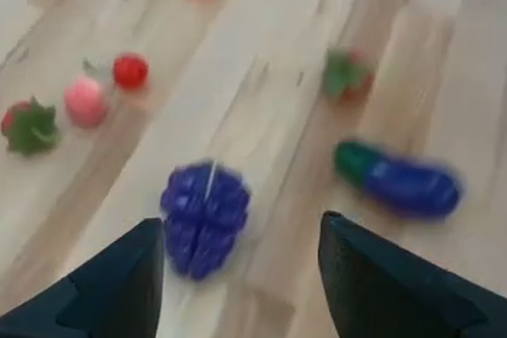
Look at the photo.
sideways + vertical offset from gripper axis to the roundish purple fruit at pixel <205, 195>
Move the gripper 0.5 cm left and 4.9 cm down.
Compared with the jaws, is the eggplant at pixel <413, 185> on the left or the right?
Looks like right.
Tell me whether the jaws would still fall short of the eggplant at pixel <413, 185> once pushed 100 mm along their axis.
Yes.
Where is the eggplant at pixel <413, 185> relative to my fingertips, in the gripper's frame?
The TCP reaches the eggplant at pixel <413, 185> after a tool-frame translation of 11.3 cm right, 5.1 cm down and 14.6 cm forward.
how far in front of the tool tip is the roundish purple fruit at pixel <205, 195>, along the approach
Around 12.8 cm to go.
